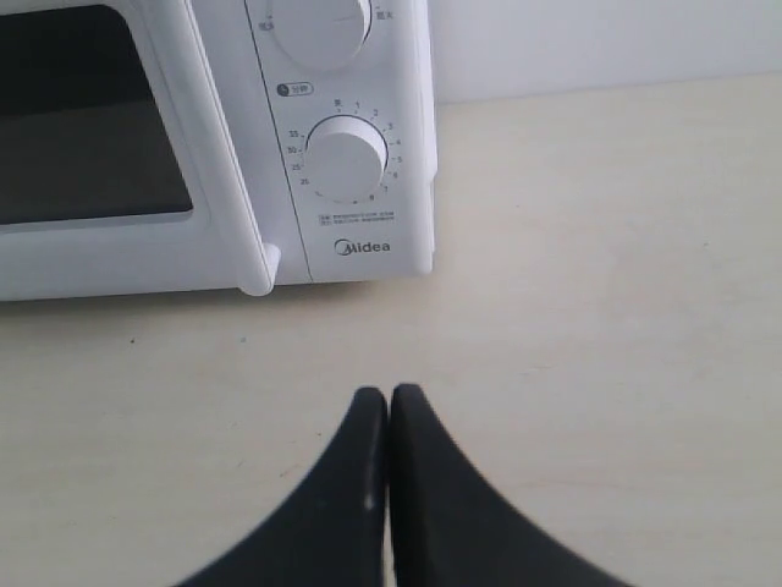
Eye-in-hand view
The distance from the camera to the knob panel comes out to 33.5 centimeters.
The real-world width of the knob panel is close to 4.4 centimeters.
